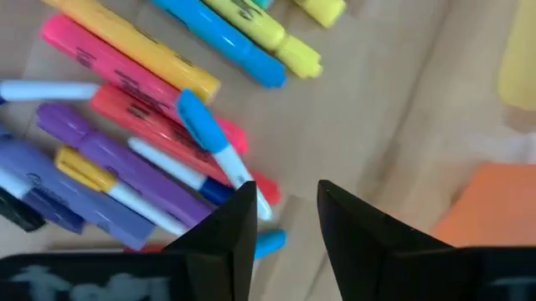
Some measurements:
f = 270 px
0.03 m forward along the gripper axis — would that still leave it short of the blue-capped white marker @ x=209, y=137?
a: No b: Yes
b
Is the blue-capped white marker @ x=209, y=137 sitting left or right of the fingertips?
a: left b: right
a
In the wrist camera, up or down from the end effector centerline, how far is the blue-capped white marker @ x=209, y=137? A rough figure will do.
up: 0.01 m
